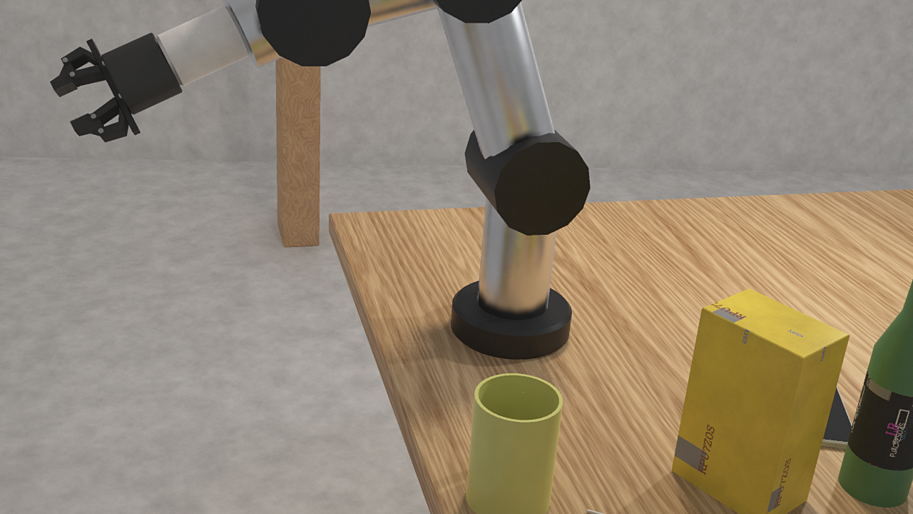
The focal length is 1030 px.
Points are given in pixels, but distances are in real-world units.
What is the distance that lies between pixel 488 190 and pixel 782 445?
0.380 m

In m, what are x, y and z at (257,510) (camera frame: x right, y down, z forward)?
(-0.365, 0.466, 1.899)

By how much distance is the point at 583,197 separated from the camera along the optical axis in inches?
41.22

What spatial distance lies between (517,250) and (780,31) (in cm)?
280.3

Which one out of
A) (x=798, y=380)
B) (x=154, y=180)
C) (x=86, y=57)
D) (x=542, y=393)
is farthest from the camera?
(x=154, y=180)

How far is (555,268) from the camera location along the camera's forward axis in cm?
131.5

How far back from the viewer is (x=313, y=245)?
9.647 ft

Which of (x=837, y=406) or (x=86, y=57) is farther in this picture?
(x=837, y=406)

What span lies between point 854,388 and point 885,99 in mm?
2937

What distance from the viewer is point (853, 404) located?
1.066m

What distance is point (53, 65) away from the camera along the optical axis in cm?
331.1

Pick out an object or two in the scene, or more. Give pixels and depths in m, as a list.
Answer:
- mug (513,445): 0.825 m

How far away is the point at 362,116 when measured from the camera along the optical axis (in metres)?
3.508

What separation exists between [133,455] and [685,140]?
2350 millimetres

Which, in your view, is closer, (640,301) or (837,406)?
(837,406)

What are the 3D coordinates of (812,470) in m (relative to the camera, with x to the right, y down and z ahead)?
(0.309, 0.185, 0.897)

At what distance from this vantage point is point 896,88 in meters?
3.702

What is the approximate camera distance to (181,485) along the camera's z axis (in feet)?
6.394
